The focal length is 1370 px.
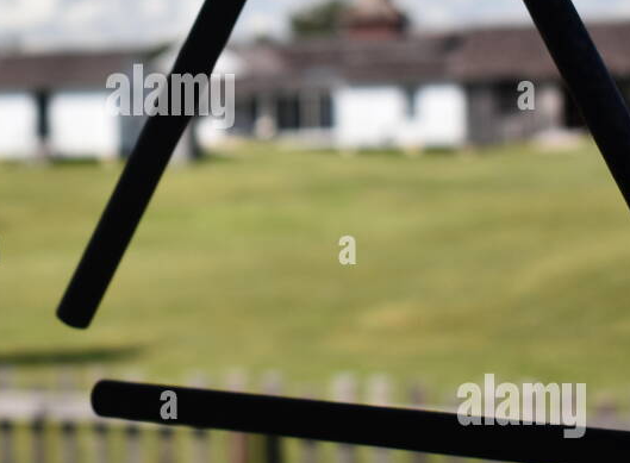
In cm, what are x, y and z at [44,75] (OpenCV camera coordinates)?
(-818, -472, 4082)

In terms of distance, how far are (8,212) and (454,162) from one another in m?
11.3

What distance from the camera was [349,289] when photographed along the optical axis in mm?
17779

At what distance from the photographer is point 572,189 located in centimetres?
2632

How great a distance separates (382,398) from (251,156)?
32265mm

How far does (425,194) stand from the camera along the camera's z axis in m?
27.2

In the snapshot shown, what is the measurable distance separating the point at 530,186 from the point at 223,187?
650 cm

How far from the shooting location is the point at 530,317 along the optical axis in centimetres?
1544

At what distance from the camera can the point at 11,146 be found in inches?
1615

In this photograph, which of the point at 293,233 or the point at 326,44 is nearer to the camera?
the point at 293,233

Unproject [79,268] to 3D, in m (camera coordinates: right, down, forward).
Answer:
(-0.24, 0.04, 1.39)

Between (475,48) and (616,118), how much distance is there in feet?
127

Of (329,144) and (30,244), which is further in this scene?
(329,144)

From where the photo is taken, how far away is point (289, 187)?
2912 cm

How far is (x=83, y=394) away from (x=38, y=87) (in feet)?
114

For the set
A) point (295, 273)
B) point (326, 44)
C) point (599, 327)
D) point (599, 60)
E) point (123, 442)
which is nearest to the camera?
point (599, 60)

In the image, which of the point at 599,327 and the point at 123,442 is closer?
the point at 123,442

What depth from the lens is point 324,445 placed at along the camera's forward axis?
21.7 feet

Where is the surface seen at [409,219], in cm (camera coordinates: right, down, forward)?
(162, -22, 2415)

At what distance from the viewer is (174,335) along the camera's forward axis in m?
14.8

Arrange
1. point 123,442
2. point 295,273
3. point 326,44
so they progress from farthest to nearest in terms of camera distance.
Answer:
point 326,44, point 295,273, point 123,442

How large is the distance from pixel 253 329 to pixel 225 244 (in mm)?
7248

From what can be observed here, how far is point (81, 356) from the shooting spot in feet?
44.6
